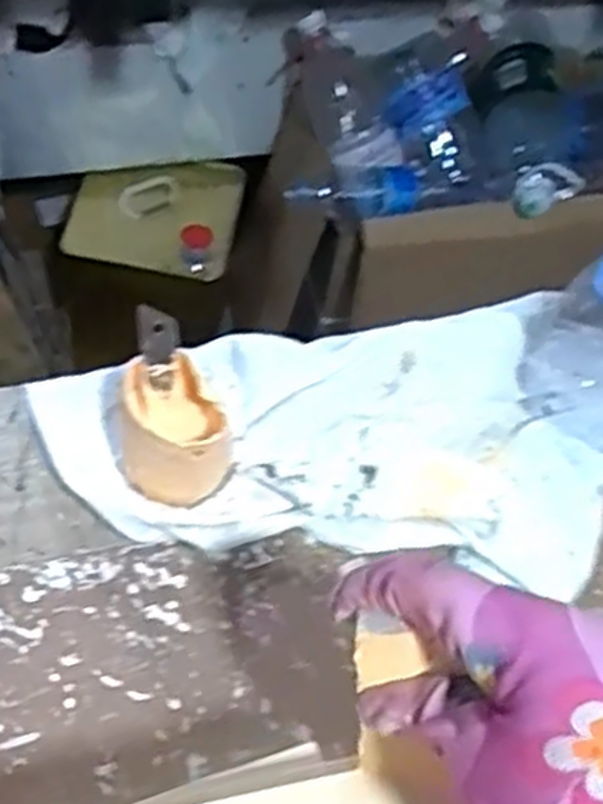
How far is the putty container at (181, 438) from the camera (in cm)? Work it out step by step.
Opposite edges: (180, 349), (180, 507)
Actual size ≈ 7.9 cm
Size in the image = 507 - 349 = 158 px
Focal length ≈ 990 px
Depth = focal length · actual size / size in the image = 990 · 7.9 / 158 = 49.5 cm
